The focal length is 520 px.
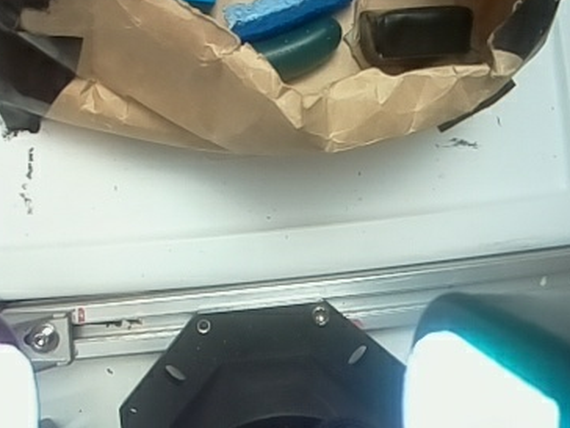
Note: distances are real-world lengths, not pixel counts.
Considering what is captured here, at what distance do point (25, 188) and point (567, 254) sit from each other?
29.8 centimetres

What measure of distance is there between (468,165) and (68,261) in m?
0.22

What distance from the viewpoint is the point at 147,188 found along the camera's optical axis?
0.27 metres

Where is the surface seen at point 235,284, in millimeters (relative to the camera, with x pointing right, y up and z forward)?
(-26, -38, 279)

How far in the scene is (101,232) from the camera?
0.27m

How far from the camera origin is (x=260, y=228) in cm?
27.8

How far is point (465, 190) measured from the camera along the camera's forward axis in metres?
0.29

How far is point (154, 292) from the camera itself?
27.3 centimetres

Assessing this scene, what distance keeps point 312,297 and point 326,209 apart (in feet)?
0.15

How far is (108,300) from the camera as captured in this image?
270 mm

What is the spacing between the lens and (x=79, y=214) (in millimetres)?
264

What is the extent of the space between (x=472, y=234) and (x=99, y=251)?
20.0 centimetres

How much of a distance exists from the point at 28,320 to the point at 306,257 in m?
0.15

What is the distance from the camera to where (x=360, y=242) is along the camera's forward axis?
28.6cm

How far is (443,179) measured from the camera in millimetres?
291

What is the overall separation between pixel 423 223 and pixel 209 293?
0.12 m

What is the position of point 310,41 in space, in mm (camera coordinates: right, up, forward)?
(14, 88, 262)

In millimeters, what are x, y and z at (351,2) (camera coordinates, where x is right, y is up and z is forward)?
(37, 111, 271)
